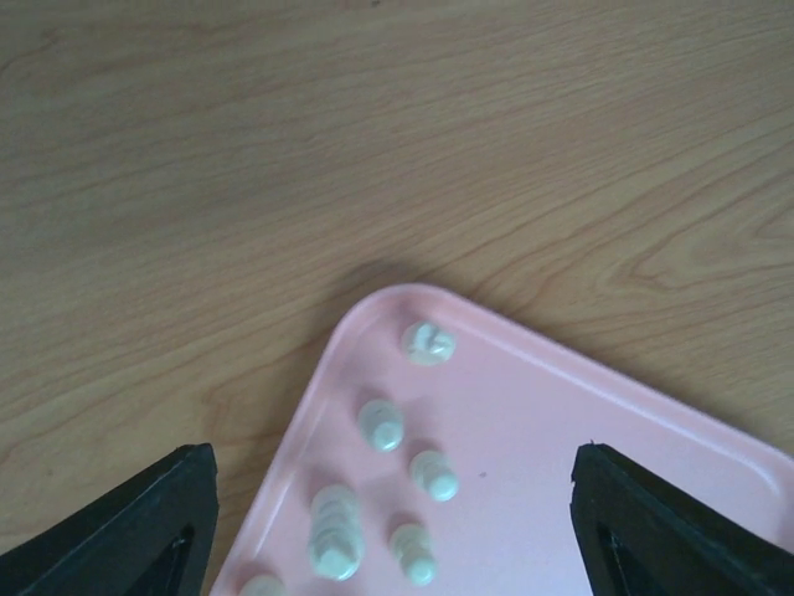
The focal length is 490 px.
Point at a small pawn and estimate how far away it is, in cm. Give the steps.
Pixel: (410, 543)
Opposite edges: (398, 562), (431, 546)
Apparent span = sqrt((431 - 398)^2 + (562 - 546)^2) = 37 px
Real span ≈ 1.3 cm
Depth = focal length * real span / apparent span = 490 * 1.3 / 37 = 17.2 cm
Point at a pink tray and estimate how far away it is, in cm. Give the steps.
Pixel: (516, 400)
Opposite edges: (284, 440), (756, 440)
Apparent span = 756 - 284 = 472 px
Real span ≈ 19.2 cm
Depth = focal length * real span / apparent span = 490 * 19.2 / 472 = 19.9 cm
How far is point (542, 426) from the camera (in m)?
0.201
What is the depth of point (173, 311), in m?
0.193
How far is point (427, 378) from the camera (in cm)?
19.8
